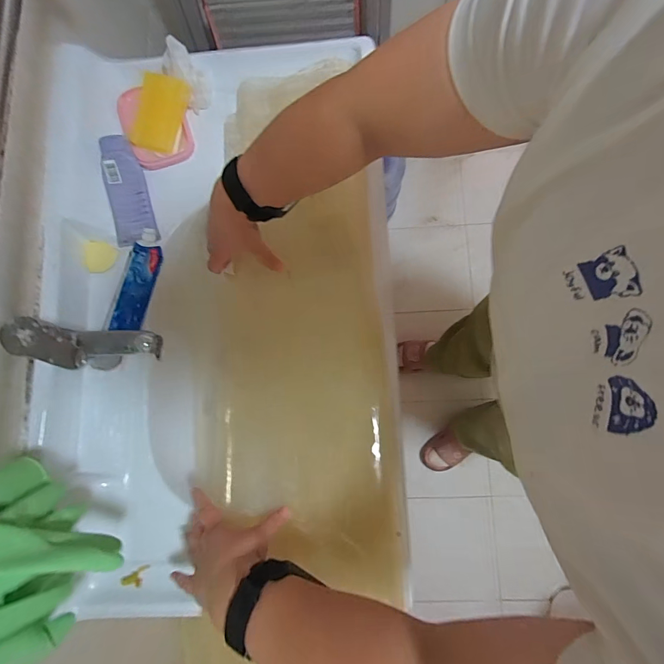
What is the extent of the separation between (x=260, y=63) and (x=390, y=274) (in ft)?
2.653

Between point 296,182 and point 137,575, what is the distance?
518 mm

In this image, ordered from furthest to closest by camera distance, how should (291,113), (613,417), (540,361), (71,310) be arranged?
(71,310) > (291,113) > (540,361) > (613,417)

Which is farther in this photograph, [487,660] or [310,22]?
[310,22]

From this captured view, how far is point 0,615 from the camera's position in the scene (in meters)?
0.302

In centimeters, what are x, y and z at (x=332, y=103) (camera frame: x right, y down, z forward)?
(0.0, -18.4, 29.8)

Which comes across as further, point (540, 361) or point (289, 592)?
point (289, 592)

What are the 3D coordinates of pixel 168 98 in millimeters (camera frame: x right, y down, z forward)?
(-252, -360, 571)

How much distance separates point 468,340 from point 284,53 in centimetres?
76.8

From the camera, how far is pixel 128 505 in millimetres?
511

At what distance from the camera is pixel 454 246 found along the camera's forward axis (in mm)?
1306

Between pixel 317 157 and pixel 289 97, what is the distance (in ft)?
1.091

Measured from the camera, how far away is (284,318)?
598mm

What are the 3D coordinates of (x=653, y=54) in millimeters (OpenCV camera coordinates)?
(135, -117, 156)

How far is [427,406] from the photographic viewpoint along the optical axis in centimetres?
122.0

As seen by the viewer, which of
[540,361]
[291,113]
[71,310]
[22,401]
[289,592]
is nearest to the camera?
[540,361]

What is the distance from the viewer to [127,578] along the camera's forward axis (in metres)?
0.473

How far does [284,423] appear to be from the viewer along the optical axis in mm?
536

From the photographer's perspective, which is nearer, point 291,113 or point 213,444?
point 291,113

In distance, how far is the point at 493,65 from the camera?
0.692 ft

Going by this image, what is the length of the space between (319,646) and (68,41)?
0.826m

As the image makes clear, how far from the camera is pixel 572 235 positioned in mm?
216

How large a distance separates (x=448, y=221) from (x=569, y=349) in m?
1.212
